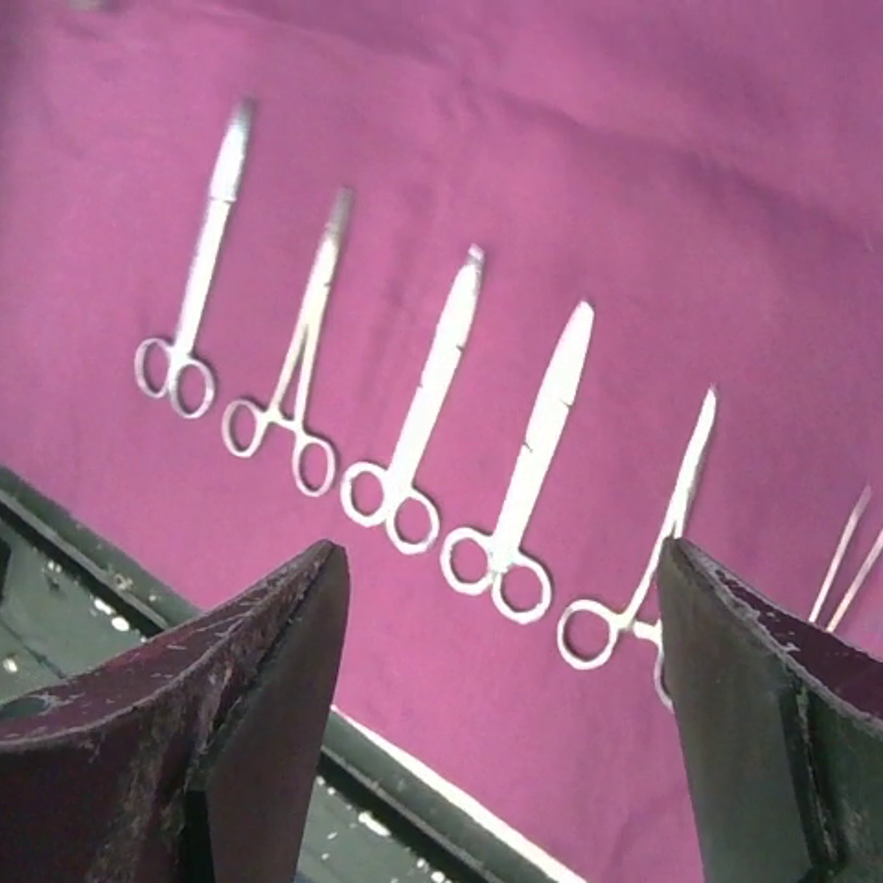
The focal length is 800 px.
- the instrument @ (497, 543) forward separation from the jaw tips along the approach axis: 107 millimetres
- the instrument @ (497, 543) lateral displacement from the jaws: left by 7 millimetres
